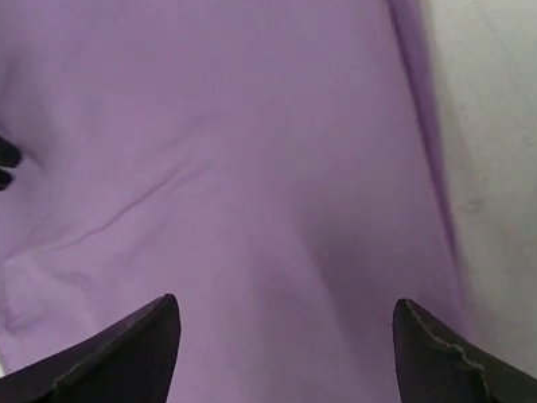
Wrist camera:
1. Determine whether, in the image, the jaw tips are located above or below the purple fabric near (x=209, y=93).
Below.
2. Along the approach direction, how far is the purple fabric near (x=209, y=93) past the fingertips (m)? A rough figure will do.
0.11m.
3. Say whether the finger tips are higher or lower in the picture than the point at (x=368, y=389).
Higher.
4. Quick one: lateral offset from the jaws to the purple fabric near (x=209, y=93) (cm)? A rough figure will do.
Left: 4cm.
